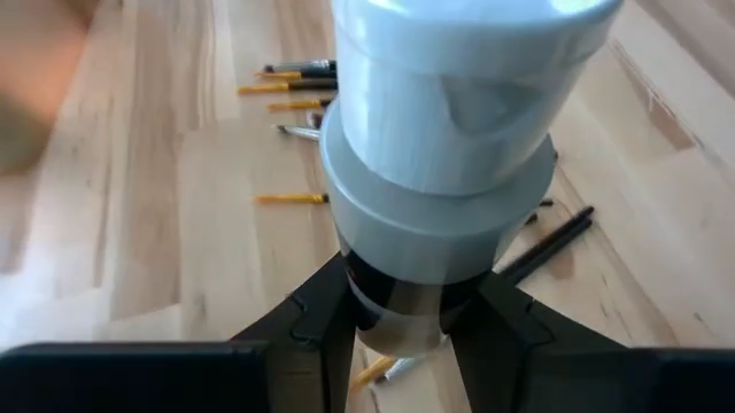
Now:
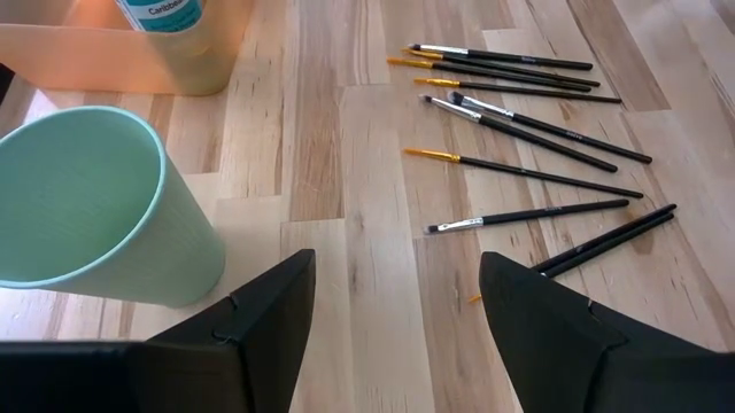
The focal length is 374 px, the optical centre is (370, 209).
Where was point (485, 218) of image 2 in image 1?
hidden
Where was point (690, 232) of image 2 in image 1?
[616, 238]
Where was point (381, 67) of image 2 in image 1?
[230, 99]
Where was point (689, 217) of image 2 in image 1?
[613, 219]
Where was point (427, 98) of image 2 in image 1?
[281, 127]
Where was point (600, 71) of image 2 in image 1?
hidden
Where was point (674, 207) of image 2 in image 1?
[592, 209]
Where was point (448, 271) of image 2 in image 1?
hidden
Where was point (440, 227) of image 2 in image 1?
hidden
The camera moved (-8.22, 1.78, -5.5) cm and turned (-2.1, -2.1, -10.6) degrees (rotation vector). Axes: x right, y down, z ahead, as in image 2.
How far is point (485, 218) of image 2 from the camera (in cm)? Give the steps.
Match in image 1: hidden, so can't triangulate
Estimated depth ≈ 25.1 cm
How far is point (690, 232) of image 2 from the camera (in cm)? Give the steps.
Match in image 1: (616, 238)
Lens distortion: small
Corrected for the turn = (616, 238) rotated by (2.1, 2.1, 10.6) degrees = (626, 272)
Disparity in x = 626 - 690 = -64 px
Pixels from centre = 626 - 370 = 256 px
Depth = (focal length * move right - pixels from centre * move ahead) / disparity = (374 * (-8.22) - 256 * (-5.5)) / (-64) = (-3074.28 - (-1408)) / (-64) = -1666.28 / (-64) = 26.0 cm
